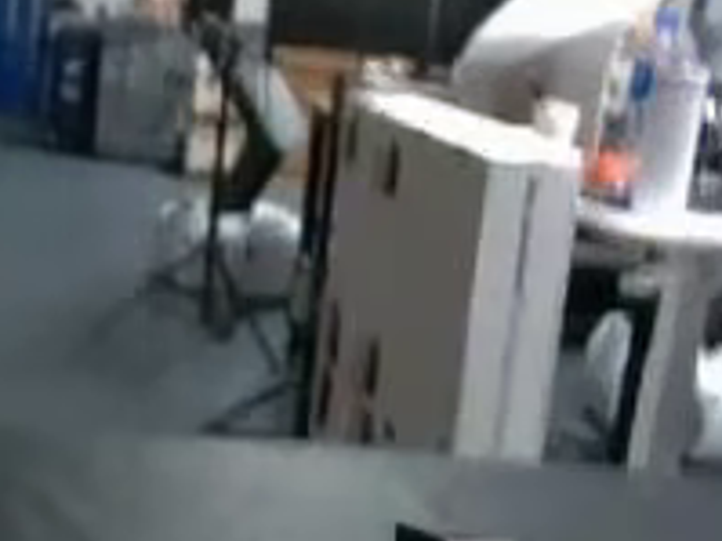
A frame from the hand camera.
The distance from the camera to the spot at pixel 81,125 comes out to 6.47 meters.
For the spot at pixel 419,430 versus the spot at pixel 41,34, closer to the camera is the spot at pixel 419,430.
The depth gap between the spot at pixel 600,379 and the farther spot at pixel 5,12 is 3.58 meters.
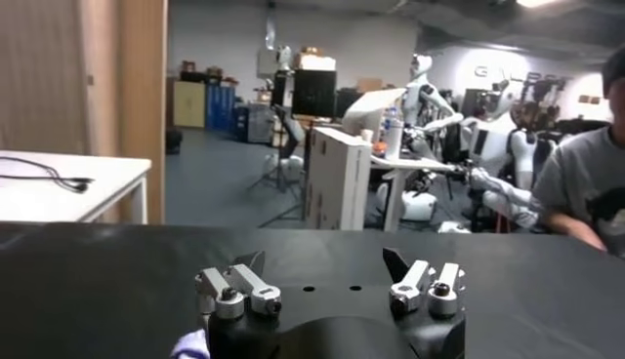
The distance from the camera to the spot at pixel 557,263 comes out to 0.65 meters.
For the spot at pixel 446,67 versus the spot at pixel 161,131, closer to the camera is the spot at pixel 161,131.
The depth gap between the spot at pixel 59,178 and the farther spot at pixel 241,72 is 5.89 meters.
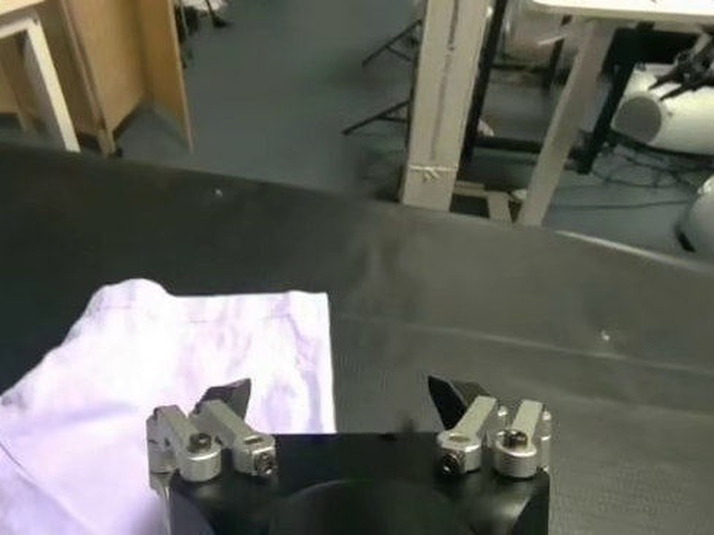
The distance from the camera to the spot at pixel 265,165 comes out to 1.99 meters.
For the spot at pixel 659,125 versus the spot at pixel 99,122, closer to the camera is the spot at pixel 99,122.
The depth gap between the spot at pixel 157,240 and the farther spot at pixel 140,154 is 1.64 meters.
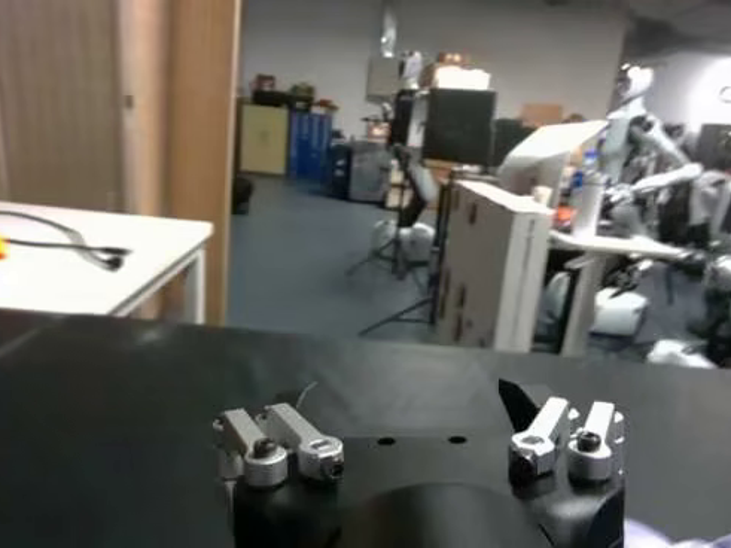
The distance from the camera to the spot at pixel 536,329 comes out to 2.75 meters.
For the spot at pixel 87,239 versus the spot at pixel 212,250, closer to the camera is the spot at pixel 87,239.
The depth gap between the spot at pixel 57,457 and the farther spot at pixel 627,219 is 2.30 meters.
